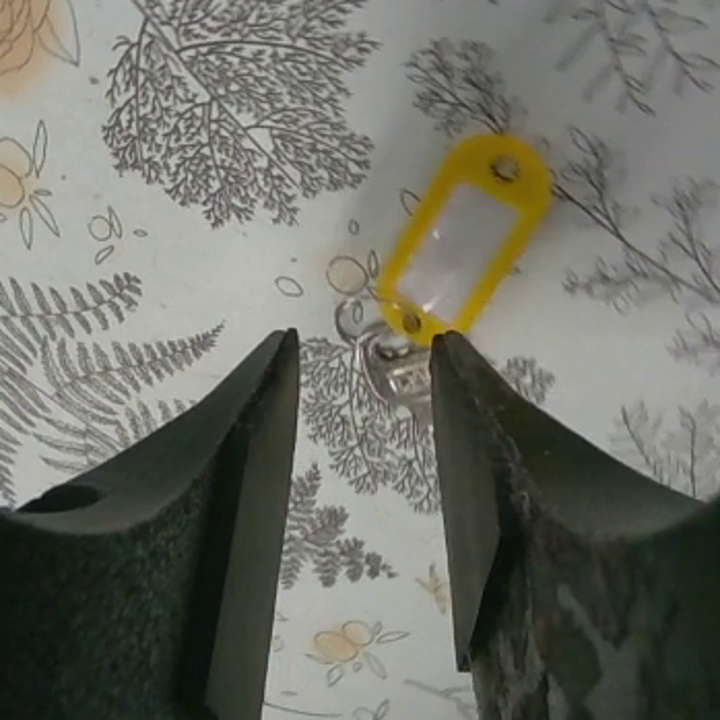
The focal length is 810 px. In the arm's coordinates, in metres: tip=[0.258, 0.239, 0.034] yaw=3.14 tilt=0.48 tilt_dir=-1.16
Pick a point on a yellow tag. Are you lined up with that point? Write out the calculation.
Yellow tag: pixel (483, 205)
Spot straight below the gripper: (392, 282)
Error right in the picture ≈ 0.018 m
Error up in the picture ≈ 0.018 m
Picture right, in the arm's axes = (cos(yaw), sin(yaw)) = (cos(3.14), sin(3.14)) = (-1.000, 0.002)
Picture up, in the arm's axes = (-sin(yaw), cos(yaw)) = (-0.002, -1.000)
Move = error right × picture right + error up × picture up = 0.018 × (-1.000, 0.002) + 0.018 × (-0.002, -1.000) = (-0.018, -0.018) m
Goal = tip + move = (0.258, 0.239) + (-0.018, -0.018) = (0.240, 0.221) m
Length of the move = √((-0.018)² + (-0.018)²) = 0.025 m
Lined up (within 0.02 m)? 0.025 ≥ 0.02, so no
